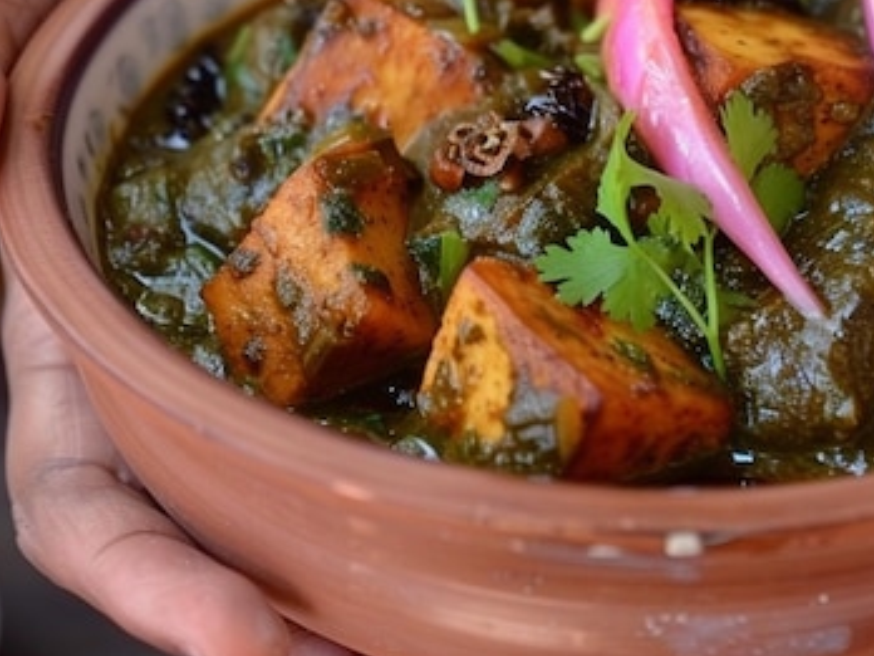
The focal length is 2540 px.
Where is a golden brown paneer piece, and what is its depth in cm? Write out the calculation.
Position in the image: (563, 385)
Opposite edges: (435, 343), (727, 438)
Span in the image = √((727 − 435)² + (438 − 343)²) = 307 px
Physical span ≈ 4.7 cm
Distance = focal length × physical span / span in the image = 2540 × 4.7 / 307 = 38.9 cm
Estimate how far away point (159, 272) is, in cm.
44.4
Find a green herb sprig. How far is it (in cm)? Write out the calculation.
Position in the image: (669, 232)
Opposite edges: (568, 302), (777, 136)
Span in the image = √((777 − 568)² + (302 − 136)²) = 267 px
Physical span ≈ 4.3 cm
Distance = focal length × physical span / span in the image = 2540 × 4.3 / 267 = 40.9 cm
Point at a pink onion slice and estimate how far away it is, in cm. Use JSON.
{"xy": [674, 86], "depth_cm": 42.7}
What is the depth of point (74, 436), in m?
0.465
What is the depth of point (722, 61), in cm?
43.0
